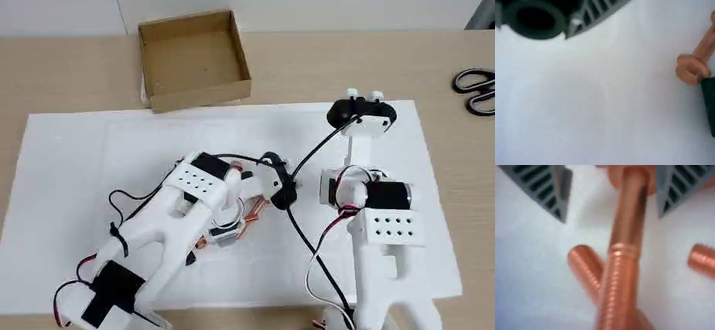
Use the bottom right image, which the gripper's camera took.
<question>Looking at this photo, what's the depth of pixel 495,278, in mm?</question>
<answer>156</answer>
<question>Which is at less depth: pixel 512,218 or pixel 547,261?</question>
<answer>pixel 512,218</answer>
<question>Along the viewing direction, how far away is pixel 539,213, in mm?</question>
<answer>122</answer>
<question>Find the depth of pixel 539,262. Use mm.</question>
<answer>147</answer>
<question>Please report the distance between the lens and pixel 512,228. Use mm.</question>
<answer>128</answer>
<question>In this photo, does pixel 519,258 lie less than 70 mm from the point the shot was taken from?</question>
<answer>No.</answer>
